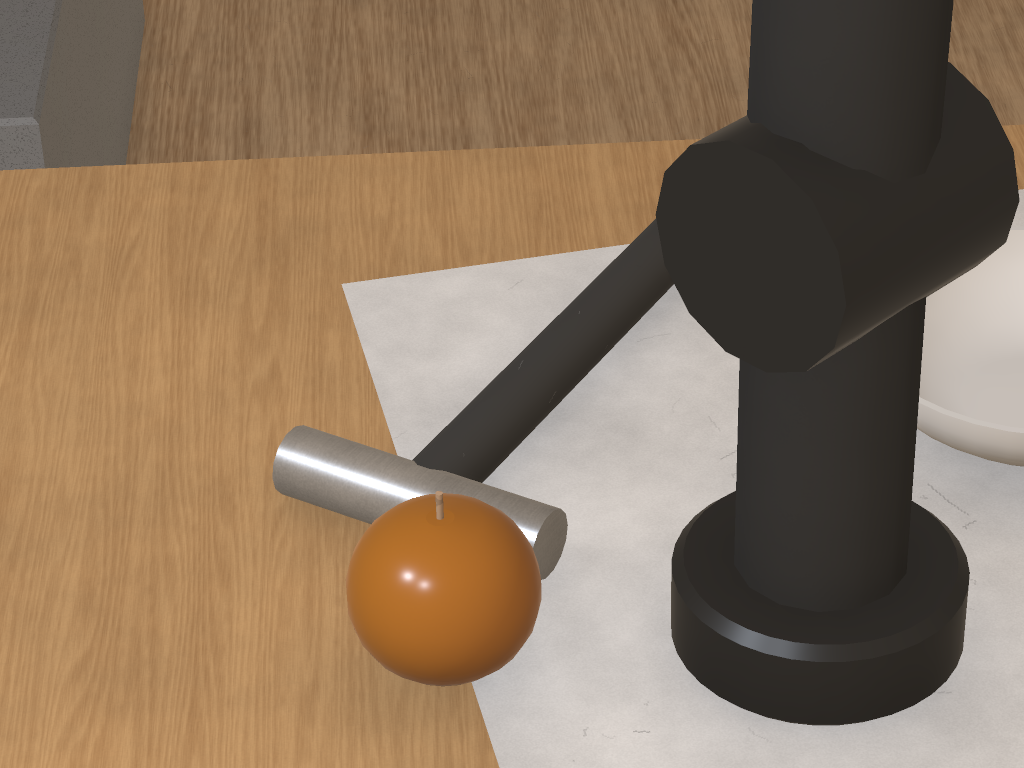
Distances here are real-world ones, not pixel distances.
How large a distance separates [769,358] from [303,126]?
5.850ft

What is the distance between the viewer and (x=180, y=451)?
106.6 centimetres

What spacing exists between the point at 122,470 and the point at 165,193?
0.21 m

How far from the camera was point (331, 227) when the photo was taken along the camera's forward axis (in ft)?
3.94

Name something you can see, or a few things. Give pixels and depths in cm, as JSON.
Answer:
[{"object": "hammer", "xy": [487, 417], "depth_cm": 103.7}]

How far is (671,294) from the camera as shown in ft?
3.77

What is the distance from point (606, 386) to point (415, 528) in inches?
7.55

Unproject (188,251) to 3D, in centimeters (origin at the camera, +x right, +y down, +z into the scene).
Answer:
(-13.8, -5.7, 118.7)

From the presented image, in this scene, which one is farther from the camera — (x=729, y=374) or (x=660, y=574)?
(x=729, y=374)

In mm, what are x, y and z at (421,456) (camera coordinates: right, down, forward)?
(-33, 27, 1018)

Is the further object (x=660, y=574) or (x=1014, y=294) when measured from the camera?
(x=1014, y=294)

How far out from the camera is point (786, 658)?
0.91 meters

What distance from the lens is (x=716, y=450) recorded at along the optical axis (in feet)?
3.47

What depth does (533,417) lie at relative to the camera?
105.3 centimetres

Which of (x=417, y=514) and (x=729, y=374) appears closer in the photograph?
(x=417, y=514)

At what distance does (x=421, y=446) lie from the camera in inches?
41.92

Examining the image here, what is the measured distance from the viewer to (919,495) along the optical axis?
103.1cm
